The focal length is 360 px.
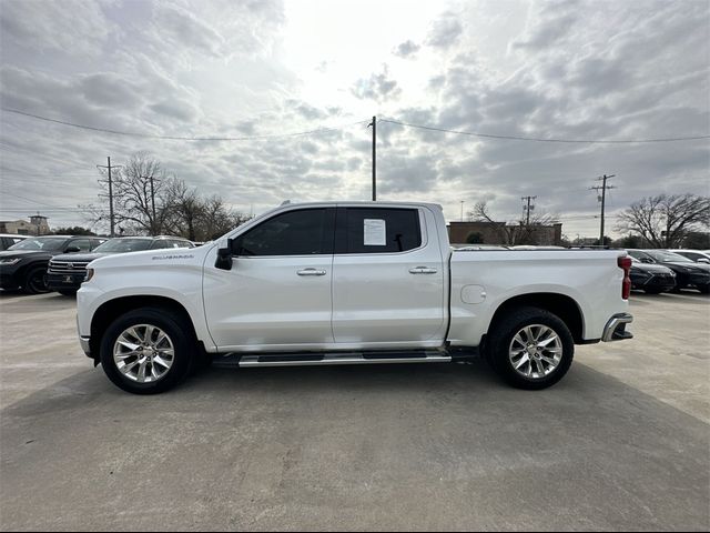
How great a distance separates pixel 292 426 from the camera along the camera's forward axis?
10.0 feet

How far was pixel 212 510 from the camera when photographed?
2127mm

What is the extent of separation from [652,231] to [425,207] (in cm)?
6127

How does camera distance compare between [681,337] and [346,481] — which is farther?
[681,337]

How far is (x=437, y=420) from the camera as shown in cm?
315

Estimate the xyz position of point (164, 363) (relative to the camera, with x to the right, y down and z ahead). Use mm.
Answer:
(-1927, 983, 3637)

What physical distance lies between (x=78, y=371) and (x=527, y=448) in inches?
195

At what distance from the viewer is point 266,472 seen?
8.10 ft

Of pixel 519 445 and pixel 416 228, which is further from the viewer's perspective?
pixel 416 228

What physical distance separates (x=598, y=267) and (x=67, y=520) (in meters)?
4.78

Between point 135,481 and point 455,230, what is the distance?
69.4 meters

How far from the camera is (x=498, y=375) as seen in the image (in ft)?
13.2

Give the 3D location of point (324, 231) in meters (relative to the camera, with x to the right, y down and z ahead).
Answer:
(-0.32, -0.37, 3.79)

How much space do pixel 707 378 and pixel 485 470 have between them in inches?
143

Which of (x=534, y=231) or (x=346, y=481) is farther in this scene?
(x=534, y=231)

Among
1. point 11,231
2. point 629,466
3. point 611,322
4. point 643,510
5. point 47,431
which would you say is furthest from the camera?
point 11,231

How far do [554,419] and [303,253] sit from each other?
2.78m

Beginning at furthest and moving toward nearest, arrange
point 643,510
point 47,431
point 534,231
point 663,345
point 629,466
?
point 534,231 → point 663,345 → point 47,431 → point 629,466 → point 643,510

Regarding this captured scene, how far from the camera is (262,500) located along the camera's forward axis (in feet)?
7.25

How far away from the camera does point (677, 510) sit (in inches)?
82.9

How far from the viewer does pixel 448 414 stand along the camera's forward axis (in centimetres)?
326

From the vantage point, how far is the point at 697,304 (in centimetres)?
973

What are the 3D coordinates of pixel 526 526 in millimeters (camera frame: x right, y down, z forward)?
(952, 1445, 1994)
